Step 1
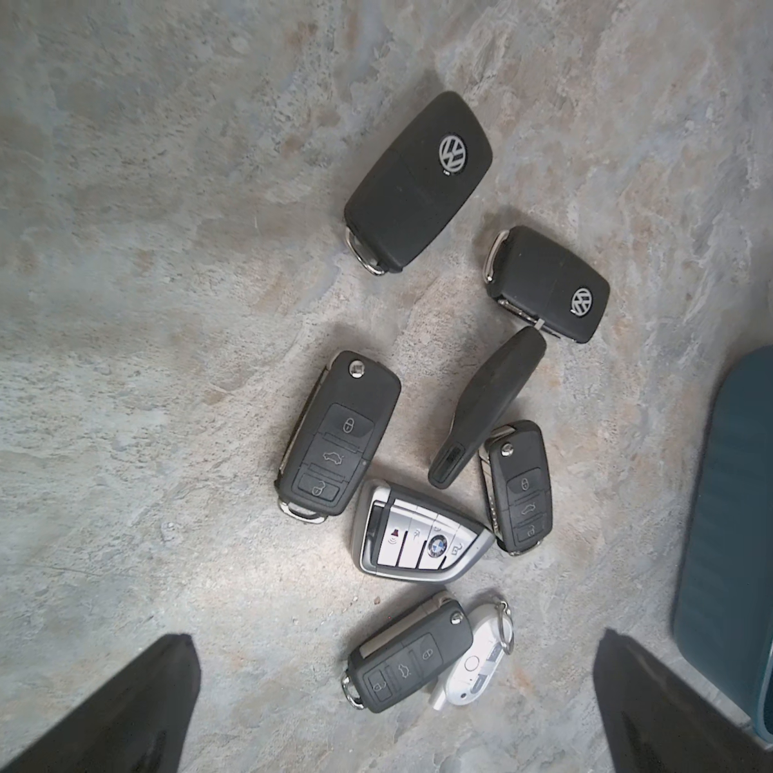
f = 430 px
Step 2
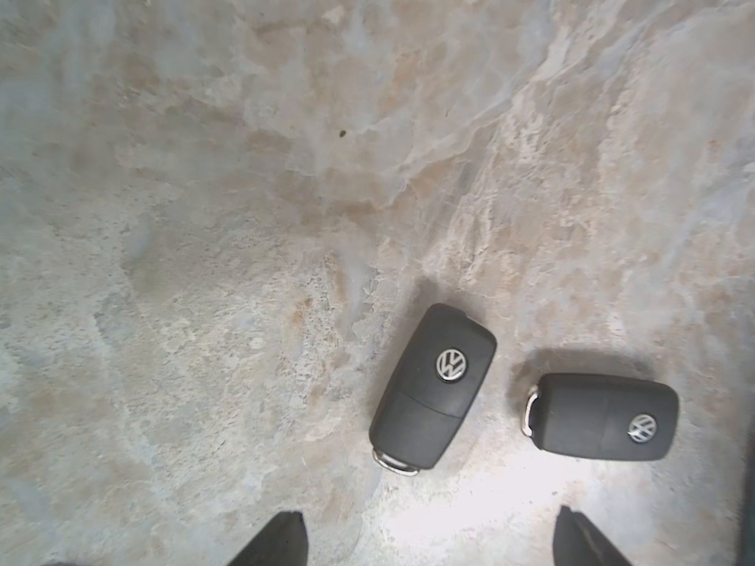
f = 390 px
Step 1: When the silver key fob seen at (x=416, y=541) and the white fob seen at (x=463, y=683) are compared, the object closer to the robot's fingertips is the silver key fob.
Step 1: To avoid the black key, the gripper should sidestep left.
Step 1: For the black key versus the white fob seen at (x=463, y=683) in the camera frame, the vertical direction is up.
